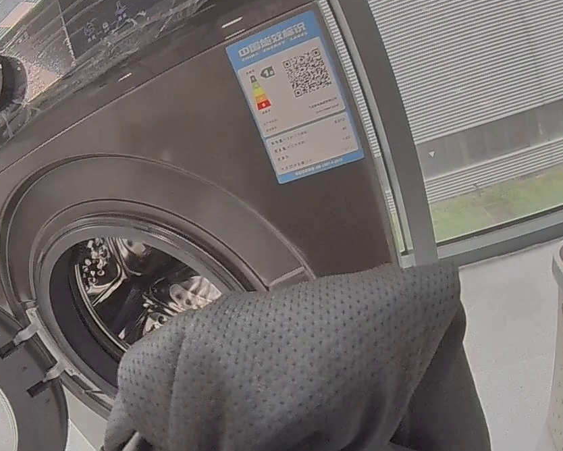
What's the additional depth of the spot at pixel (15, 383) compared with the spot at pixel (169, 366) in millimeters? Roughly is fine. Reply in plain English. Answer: Just about 307 millimetres.
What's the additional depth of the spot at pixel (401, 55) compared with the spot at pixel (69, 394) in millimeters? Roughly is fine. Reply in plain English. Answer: Just about 428 millimetres.
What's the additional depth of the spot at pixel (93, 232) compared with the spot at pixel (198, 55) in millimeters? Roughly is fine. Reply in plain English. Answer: Just about 89 millimetres.
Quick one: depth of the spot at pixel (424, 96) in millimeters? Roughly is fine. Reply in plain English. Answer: About 949 millimetres from the camera.
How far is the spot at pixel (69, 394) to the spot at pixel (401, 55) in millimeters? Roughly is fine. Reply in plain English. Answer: The distance is about 1100 millimetres.
